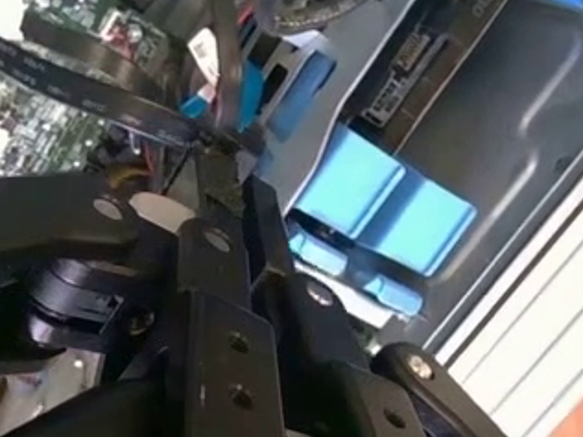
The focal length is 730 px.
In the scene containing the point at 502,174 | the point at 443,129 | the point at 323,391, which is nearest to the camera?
the point at 323,391

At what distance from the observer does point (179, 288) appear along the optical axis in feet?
0.34

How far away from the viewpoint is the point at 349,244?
0.22 meters

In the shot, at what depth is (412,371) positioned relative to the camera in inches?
4.54

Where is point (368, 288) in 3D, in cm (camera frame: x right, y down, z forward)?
(2.3, 2.2, 22.8)

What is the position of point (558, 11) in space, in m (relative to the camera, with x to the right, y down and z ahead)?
(0.091, -0.071, 0.264)

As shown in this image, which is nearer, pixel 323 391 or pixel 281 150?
pixel 323 391

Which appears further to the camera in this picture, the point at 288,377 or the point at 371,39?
the point at 371,39

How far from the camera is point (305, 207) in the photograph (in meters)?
0.21

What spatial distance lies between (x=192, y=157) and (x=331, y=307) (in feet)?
0.15

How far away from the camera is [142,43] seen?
0.30 metres

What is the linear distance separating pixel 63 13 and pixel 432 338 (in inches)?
7.52

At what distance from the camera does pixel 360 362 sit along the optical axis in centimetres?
11.3

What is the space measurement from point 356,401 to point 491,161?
0.18 meters

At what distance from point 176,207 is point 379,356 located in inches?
1.75

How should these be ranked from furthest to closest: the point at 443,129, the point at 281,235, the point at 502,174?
the point at 443,129 → the point at 502,174 → the point at 281,235

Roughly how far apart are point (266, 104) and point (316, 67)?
2.5 cm

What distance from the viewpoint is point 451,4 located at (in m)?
0.20

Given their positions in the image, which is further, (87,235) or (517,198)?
(517,198)

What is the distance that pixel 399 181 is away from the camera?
22.6cm

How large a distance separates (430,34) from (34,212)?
136 mm

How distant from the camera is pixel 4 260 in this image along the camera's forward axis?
0.09 metres

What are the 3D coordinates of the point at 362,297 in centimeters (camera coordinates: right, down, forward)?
(2.1, 2.5, 23.0)
